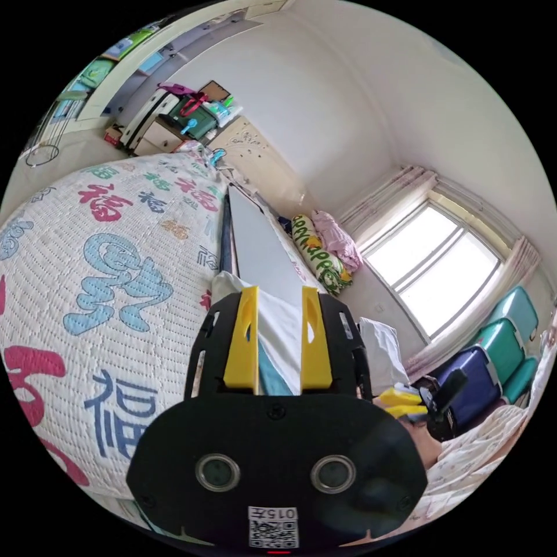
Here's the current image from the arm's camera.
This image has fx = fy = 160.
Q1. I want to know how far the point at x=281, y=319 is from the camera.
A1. It's 592 mm away.

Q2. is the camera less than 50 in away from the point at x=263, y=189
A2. nope

